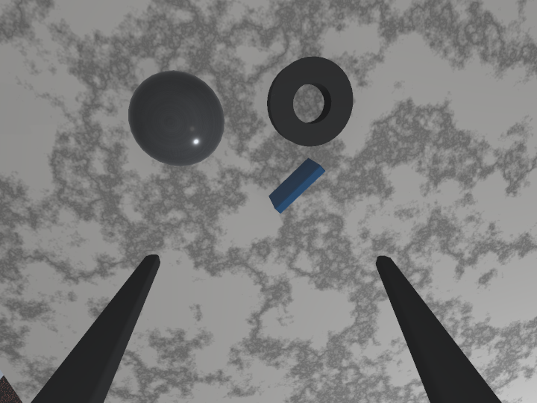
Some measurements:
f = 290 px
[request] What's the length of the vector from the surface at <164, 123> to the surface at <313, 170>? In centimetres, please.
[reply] 11.8
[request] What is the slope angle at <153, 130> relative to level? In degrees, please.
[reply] 23
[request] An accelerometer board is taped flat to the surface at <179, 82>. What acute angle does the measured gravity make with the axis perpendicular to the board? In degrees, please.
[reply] 49
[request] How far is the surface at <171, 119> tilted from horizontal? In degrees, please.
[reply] 6
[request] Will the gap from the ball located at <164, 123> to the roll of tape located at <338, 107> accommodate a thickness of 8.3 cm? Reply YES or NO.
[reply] NO
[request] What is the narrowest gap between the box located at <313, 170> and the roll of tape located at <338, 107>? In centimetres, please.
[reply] 1.3
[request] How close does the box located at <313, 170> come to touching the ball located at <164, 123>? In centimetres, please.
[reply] 6.7
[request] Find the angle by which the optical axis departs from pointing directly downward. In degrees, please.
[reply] 19
